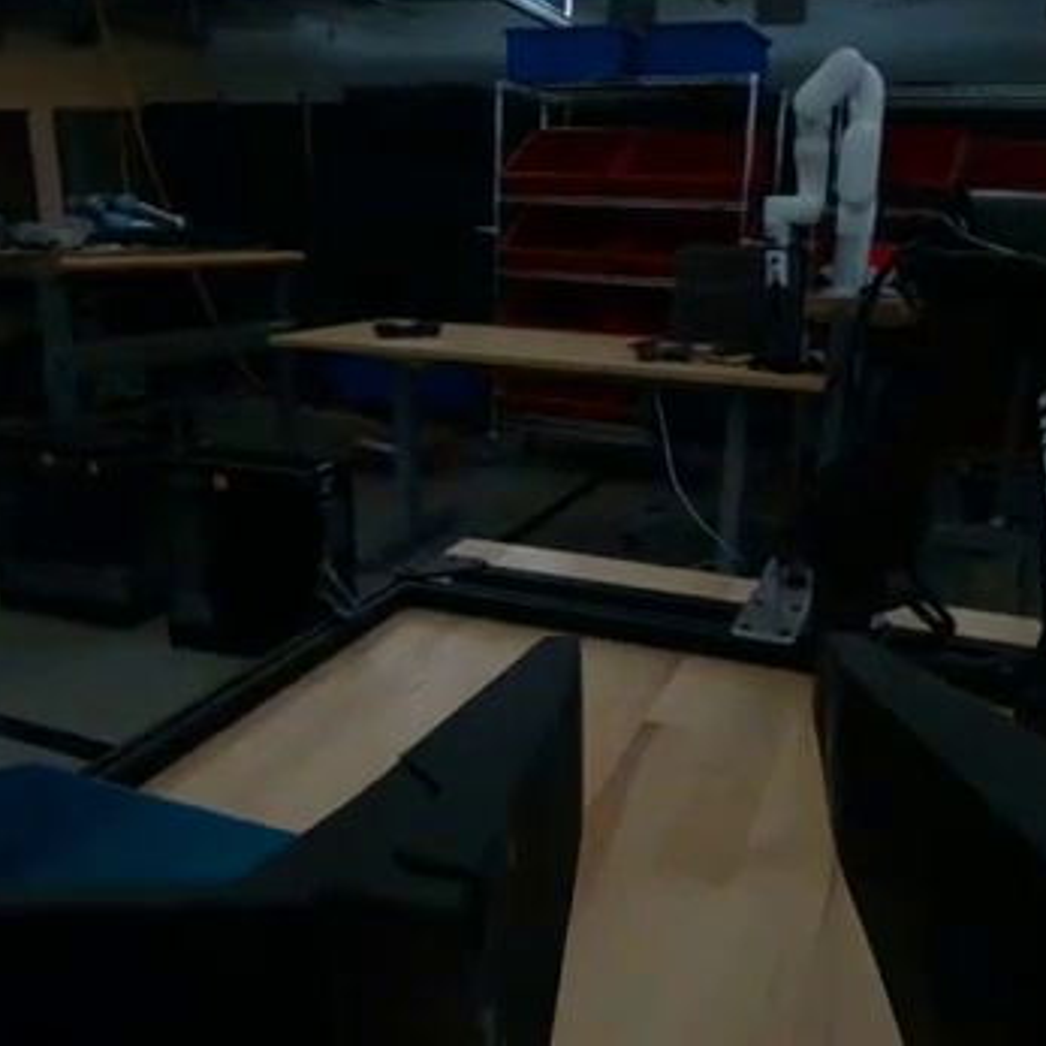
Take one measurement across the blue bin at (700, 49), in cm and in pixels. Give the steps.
True size ≈ 49.3 cm
Edge pixels: (640, 48), (770, 48)
Size in pixels = 770 - 640 = 130 px
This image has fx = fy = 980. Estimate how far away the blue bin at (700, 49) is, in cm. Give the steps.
Depth = focal length × true size / size in pixels = 980 × 49.3 / 130 = 371.6 cm
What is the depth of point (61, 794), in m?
0.458
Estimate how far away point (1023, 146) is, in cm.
358.7
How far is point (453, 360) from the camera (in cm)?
289.7
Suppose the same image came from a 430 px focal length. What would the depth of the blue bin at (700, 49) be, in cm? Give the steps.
Depth = focal length × true size / size in pixels = 430 × 49.3 / 130 = 163.1 cm
